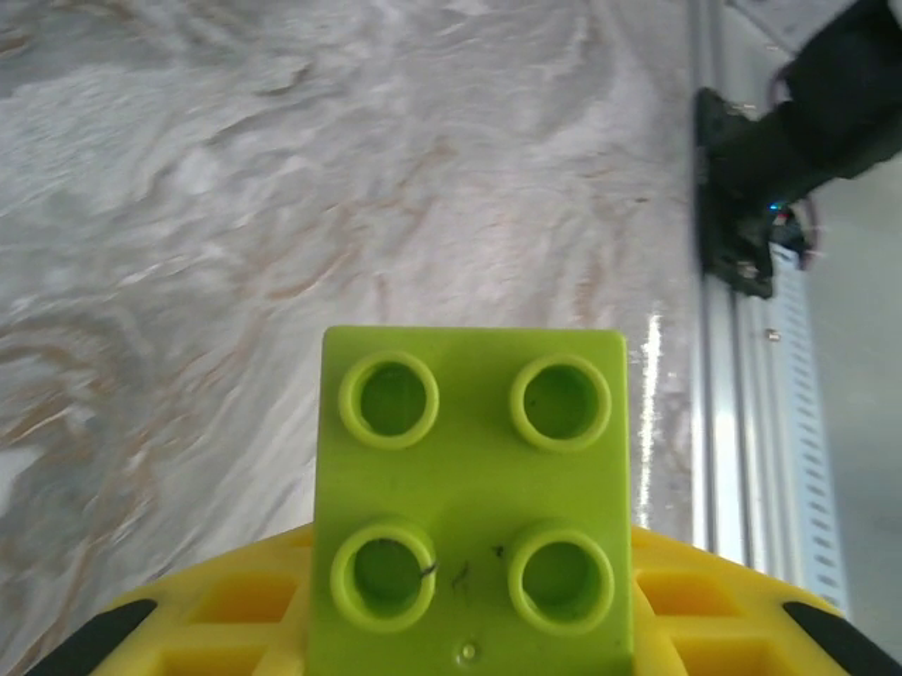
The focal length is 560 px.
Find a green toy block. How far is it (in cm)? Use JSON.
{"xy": [471, 541], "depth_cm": 5.2}
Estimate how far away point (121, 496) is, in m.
0.175
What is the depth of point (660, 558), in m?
0.072
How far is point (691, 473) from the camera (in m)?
0.306
